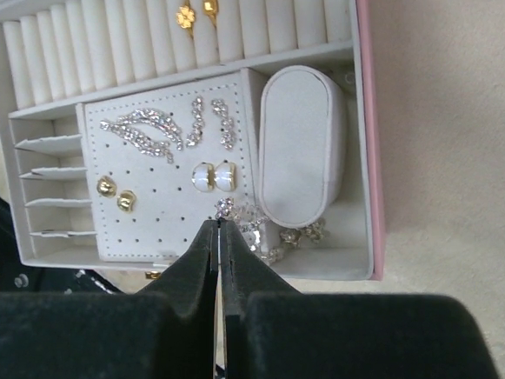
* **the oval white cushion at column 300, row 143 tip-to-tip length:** 7.1 centimeters
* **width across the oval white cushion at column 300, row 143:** 3.8 centimeters
